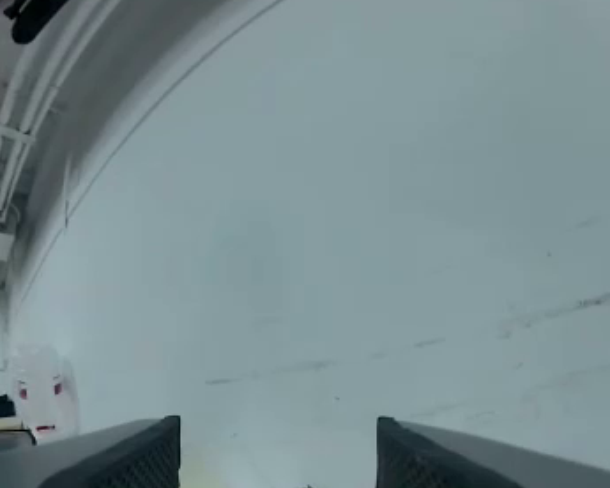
Operator: Do you think point [158, 138] or point [308, 352] is closer to the camera?
Robot: point [308, 352]
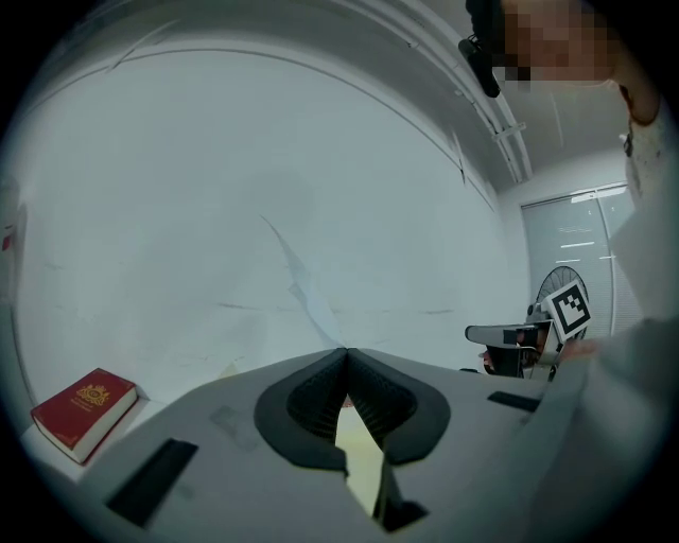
Operator: Do you think point [410, 252] or point [306, 206] is closer to the camera?
Robot: point [306, 206]
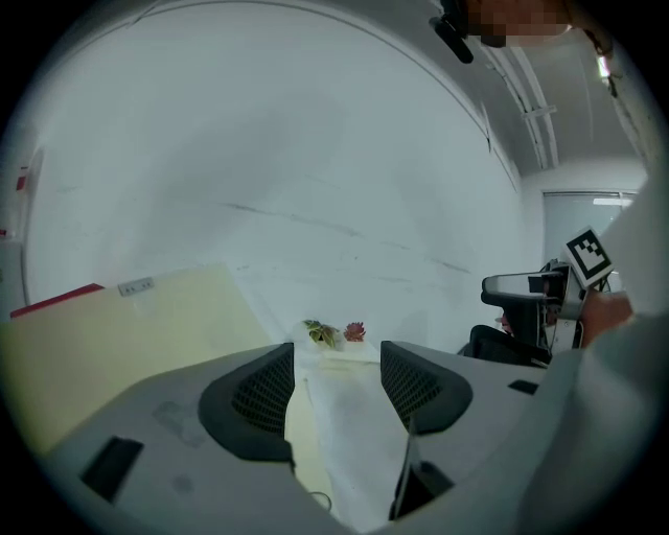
Operator: Do you think point [397, 204] or point [232, 237] is closer to the camera?
Robot: point [232, 237]
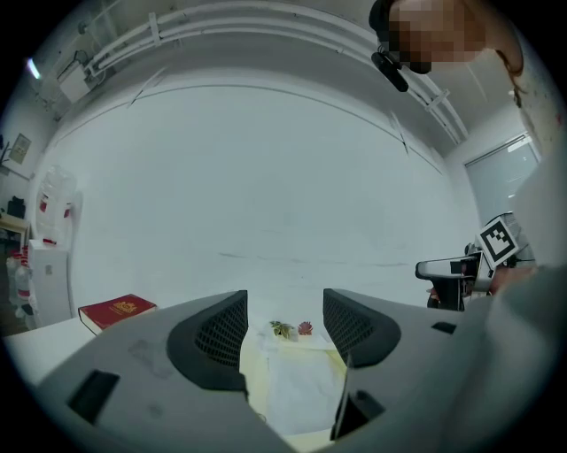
Operator: Do you think point [288, 321] or point [344, 233] is closer to the camera?
Robot: point [288, 321]
